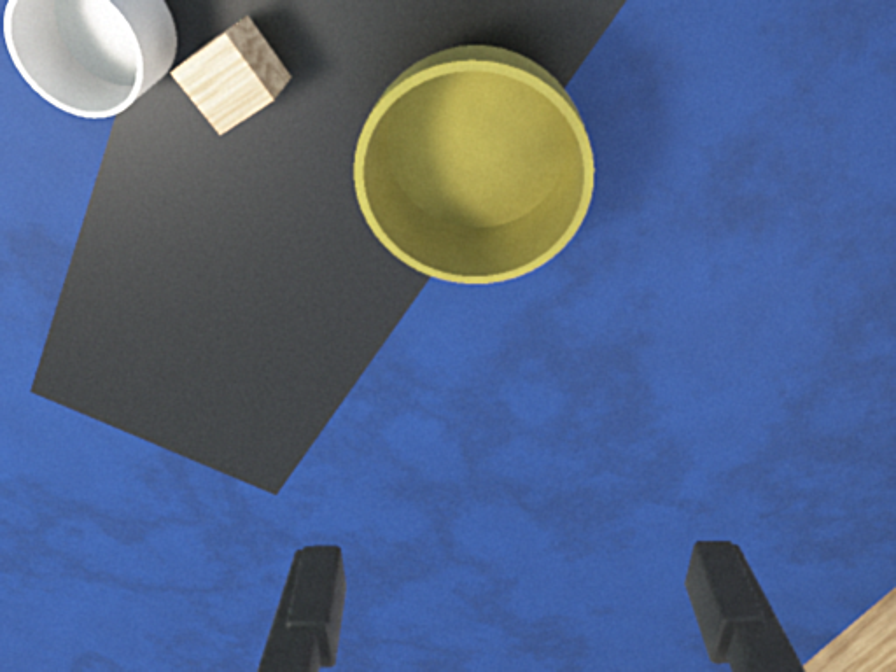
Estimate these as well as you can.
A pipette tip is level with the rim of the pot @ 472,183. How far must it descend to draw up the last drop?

4.4 centimetres

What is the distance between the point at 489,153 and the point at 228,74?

13.7 centimetres

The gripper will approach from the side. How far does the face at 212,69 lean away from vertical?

90°

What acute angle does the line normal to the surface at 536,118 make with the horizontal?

90°

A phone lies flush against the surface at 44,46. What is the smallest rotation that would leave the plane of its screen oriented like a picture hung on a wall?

0°

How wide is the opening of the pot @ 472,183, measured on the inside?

10.8 centimetres

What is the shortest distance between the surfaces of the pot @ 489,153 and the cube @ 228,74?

4.6 centimetres

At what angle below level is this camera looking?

53°

